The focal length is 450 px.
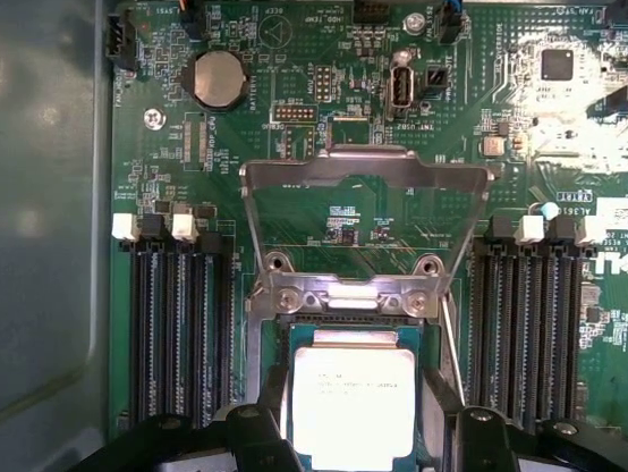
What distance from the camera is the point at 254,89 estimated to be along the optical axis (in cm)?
16.5

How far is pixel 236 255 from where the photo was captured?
16.4cm

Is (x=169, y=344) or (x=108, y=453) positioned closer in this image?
(x=108, y=453)

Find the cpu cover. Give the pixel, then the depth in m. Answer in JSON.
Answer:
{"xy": [367, 166], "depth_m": 0.101}

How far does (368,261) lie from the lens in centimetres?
16.2

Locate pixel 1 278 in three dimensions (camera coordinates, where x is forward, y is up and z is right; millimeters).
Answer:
(116, -11, -82)

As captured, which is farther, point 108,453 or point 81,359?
point 81,359

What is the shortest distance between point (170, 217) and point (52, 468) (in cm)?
9.0

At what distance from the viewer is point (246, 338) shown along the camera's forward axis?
6.38 inches

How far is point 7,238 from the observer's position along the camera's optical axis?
0.386ft

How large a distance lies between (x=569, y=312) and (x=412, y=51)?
109mm

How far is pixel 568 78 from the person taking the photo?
0.524 ft

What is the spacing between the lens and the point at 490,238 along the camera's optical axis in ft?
0.475

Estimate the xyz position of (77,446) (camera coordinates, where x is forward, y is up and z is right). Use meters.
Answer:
(0.151, -0.073, -0.082)

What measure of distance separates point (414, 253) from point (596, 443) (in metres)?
0.083

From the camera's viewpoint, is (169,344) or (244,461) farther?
(169,344)

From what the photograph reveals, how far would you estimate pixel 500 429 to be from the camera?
0.314 feet
